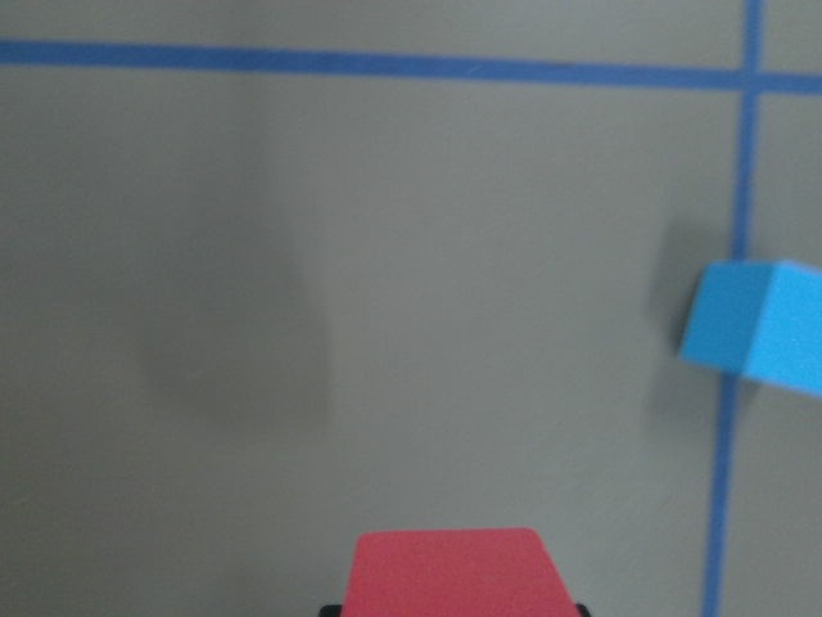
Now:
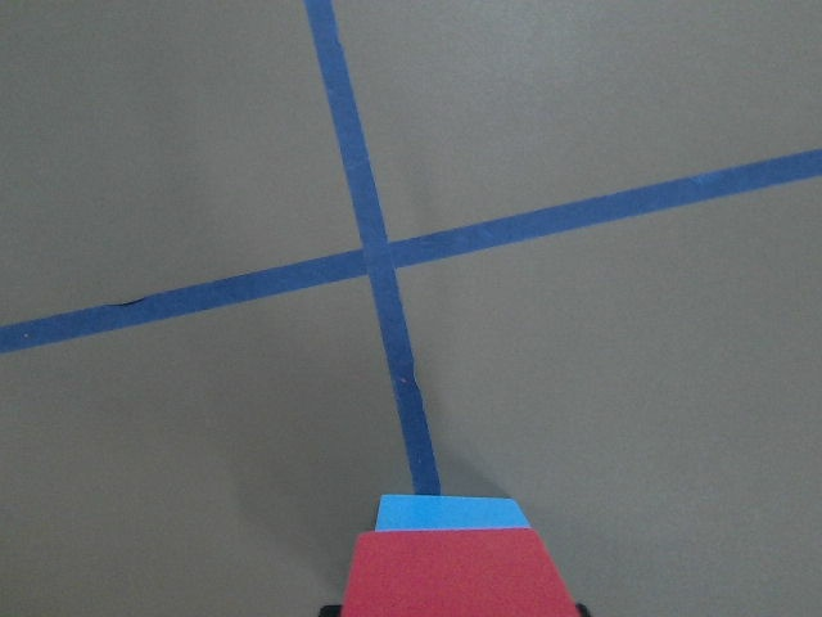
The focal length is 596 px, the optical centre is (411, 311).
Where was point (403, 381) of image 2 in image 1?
[741, 181]
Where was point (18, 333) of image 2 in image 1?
[462, 68]
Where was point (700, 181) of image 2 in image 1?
out of view
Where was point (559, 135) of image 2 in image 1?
out of view
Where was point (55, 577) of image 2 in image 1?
[449, 274]
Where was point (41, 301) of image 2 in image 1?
[487, 47]
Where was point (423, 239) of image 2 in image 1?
[780, 78]
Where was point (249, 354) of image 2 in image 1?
[637, 132]
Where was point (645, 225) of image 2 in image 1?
out of view
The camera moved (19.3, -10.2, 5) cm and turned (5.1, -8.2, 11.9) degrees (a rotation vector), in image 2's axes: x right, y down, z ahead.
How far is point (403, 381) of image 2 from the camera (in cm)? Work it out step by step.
In image 1: (741, 181)
Lens distortion: small
Without the rotation = (741, 181) rotated by (-5.1, 8.2, -11.9) degrees = (821, 147)
Disparity in x = 821 - 403 = 418 px
Pixels from centre = 821 - 411 = 410 px
Depth = (focal length × move right - pixels from centre × move ahead) / disparity = (596 × 19.3 - 410 × 5) / 418 = (11502.8 - 2050) / 418 = 9452.8 / 418 = 22.6 cm
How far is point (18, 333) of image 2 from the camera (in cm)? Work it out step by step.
In image 1: (462, 68)
Lens distortion: small
Without the rotation = (462, 68) rotated by (-5.1, 8.2, -11.9) degrees = (500, 110)
Disparity in x = 500 - 18 = 482 px
Pixels from centre = 500 - 411 = 89 px
Depth = (focal length × move right - pixels from centre × move ahead) / disparity = (596 × 19.3 - 89 × 5) / 482 = (11502.8 - 445) / 482 = 11057.8 / 482 = 22.9 cm
